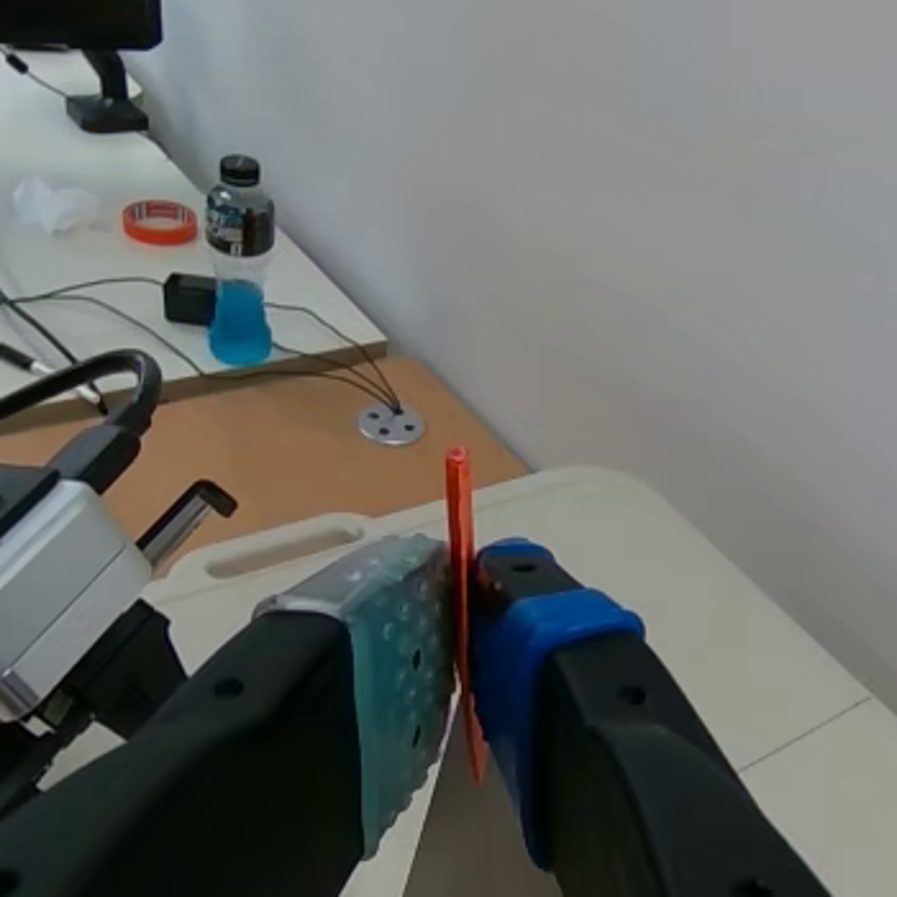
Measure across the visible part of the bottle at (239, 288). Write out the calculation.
Actual size ≈ 22.6 cm
Edges: (239, 157), (239, 365)
Size in pixels = 365 − 157 = 208 px
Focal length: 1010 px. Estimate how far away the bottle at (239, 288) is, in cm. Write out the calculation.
Distance from the camera = focal length × actual size / size in pixels = 1010 × 22.6 / 208 = 109.7 cm
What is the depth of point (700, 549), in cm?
70.4
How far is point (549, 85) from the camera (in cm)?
90.1
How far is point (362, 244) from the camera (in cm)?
125.0
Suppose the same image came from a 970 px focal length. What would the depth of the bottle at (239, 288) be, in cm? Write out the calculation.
Distance from the camera = focal length × actual size / size in pixels = 970 × 22.6 / 208 = 105.4 cm
